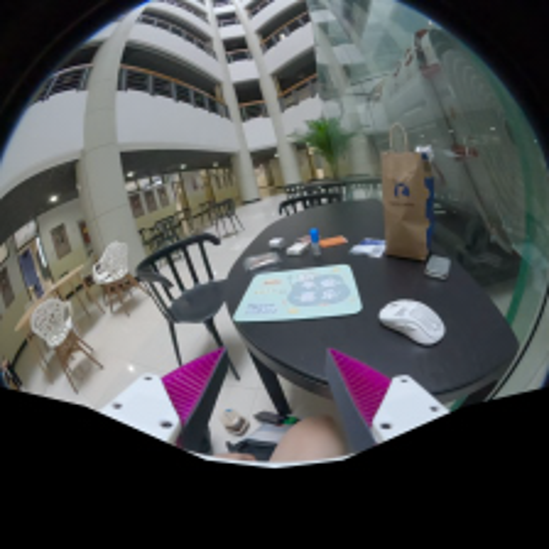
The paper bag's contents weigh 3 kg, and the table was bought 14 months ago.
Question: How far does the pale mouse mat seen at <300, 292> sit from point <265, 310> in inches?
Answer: 3.5 inches

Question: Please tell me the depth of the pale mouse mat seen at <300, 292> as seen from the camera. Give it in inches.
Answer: 18.9 inches

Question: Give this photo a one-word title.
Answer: Atrium

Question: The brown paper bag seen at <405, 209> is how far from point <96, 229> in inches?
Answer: 144.3 inches

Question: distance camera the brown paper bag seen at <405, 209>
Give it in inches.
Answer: 17.6 inches

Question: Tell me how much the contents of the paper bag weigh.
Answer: The contents of the paper bag weigh 3 kg.

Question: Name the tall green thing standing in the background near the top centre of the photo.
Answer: It is a leafy green plant.

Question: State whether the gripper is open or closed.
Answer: The gripper is open.

